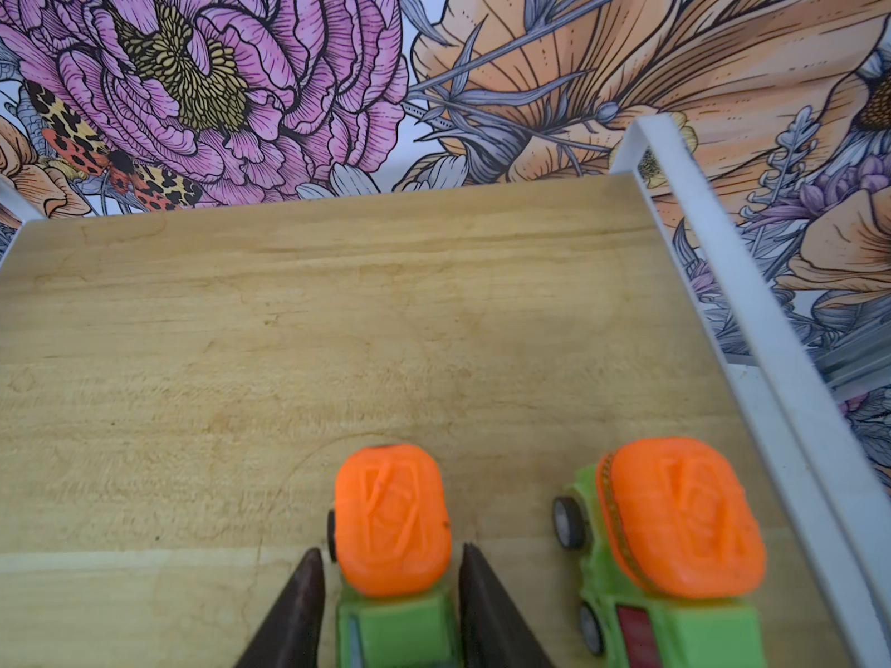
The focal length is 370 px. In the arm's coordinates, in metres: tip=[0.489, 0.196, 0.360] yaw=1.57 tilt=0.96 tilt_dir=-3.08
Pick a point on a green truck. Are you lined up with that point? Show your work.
Green truck: pixel (391, 510)
Going straight down, the gripper lands at: (387, 567)
Offset right in the image ≈ 0.003 m
Offset up in the image ≈ 0.010 m
Image right, in the arm's axes = (cos(yaw), sin(yaw)) = (cos(1.57), sin(1.57)) = (0.001, 1.000)
Image up, in the arm's axes = (-sin(yaw), cos(yaw)) = (-1.000, 0.001)
Move = offset right × image right + offset up × image up = 0.003 × (0.001, 1.000) + 0.010 × (-1.000, 0.001) = (-0.010, 0.003) m
Goal = tip + move = (0.489, 0.196) + (-0.010, 0.003) = (0.479, 0.199) m
Length of the move = √((-0.010)² + 0.003²) = 0.010 m
Lined up (within 0.02 m)? 0.010 < 0.02, so yes
